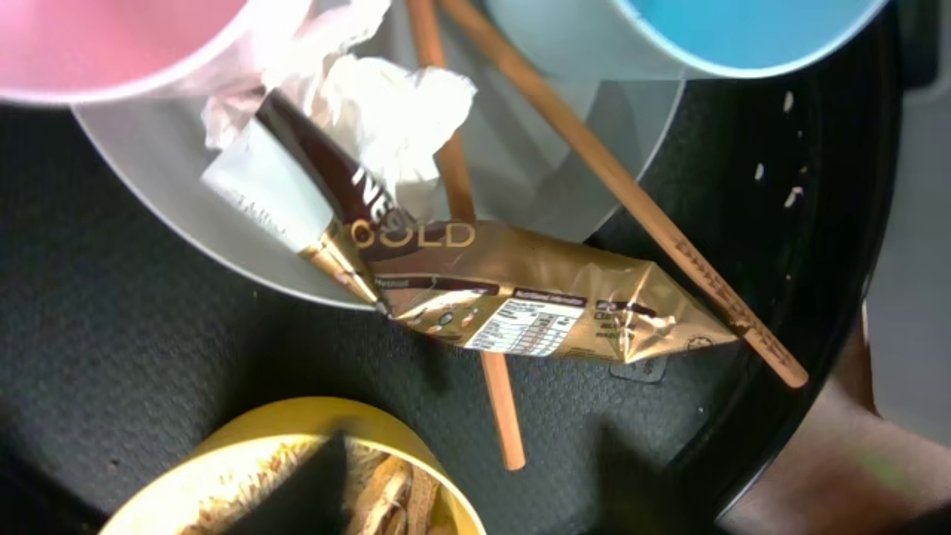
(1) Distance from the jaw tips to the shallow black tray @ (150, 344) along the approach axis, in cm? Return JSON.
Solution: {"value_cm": 7}
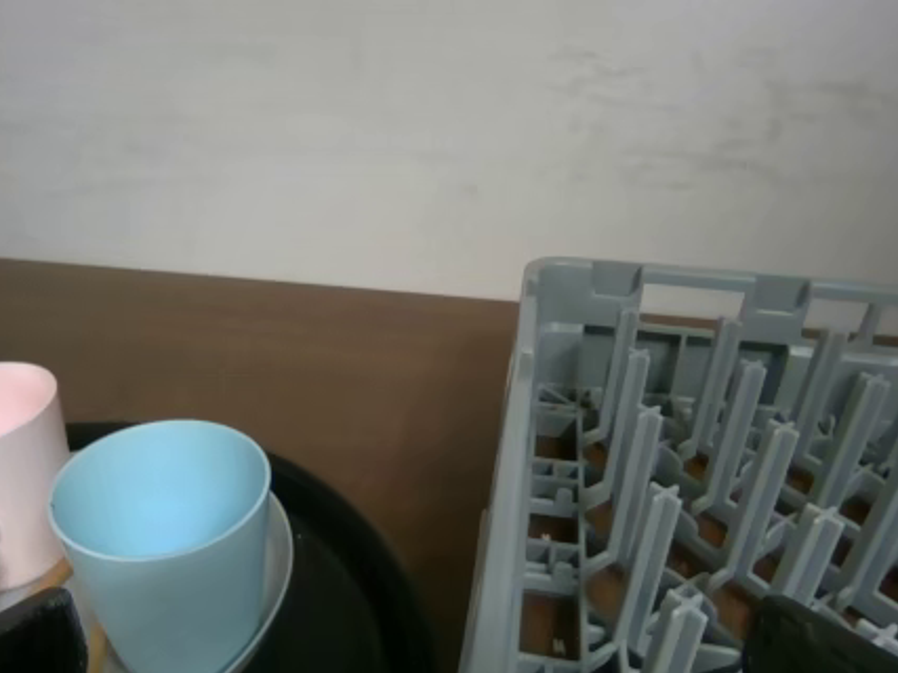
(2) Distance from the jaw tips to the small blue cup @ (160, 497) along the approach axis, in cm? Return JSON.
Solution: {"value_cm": 16}
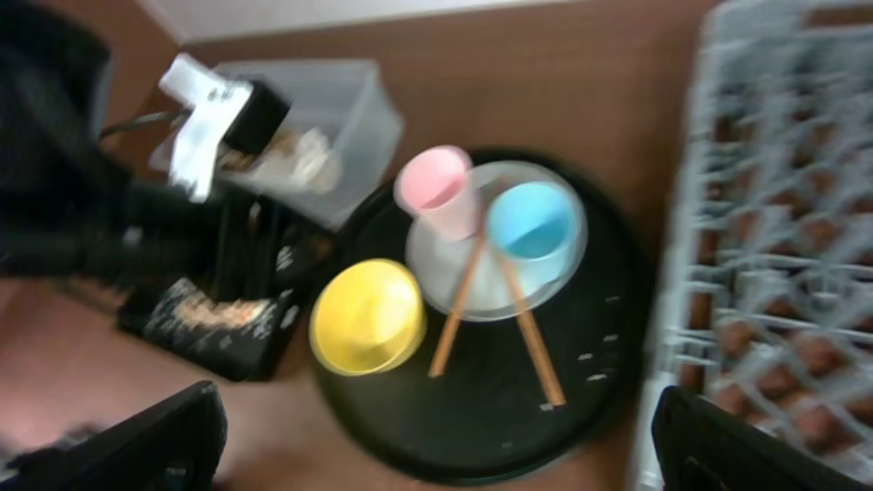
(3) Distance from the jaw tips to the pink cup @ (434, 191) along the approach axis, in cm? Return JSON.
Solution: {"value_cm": 39}
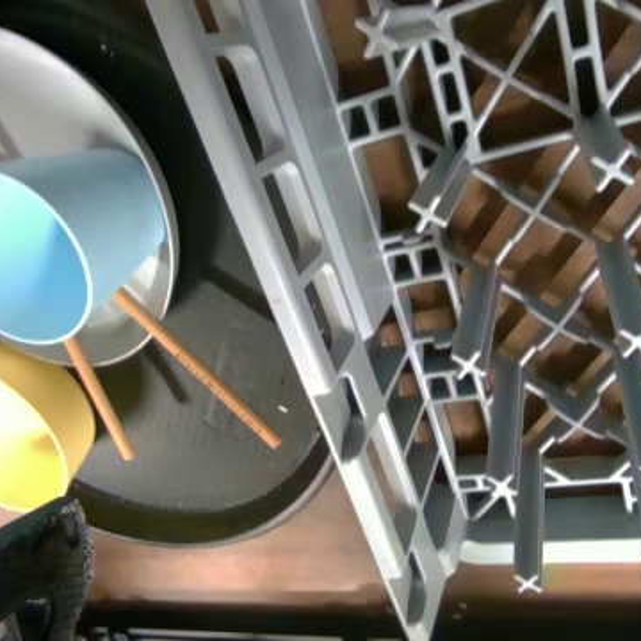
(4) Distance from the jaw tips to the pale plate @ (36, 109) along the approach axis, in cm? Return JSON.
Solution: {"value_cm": 24}
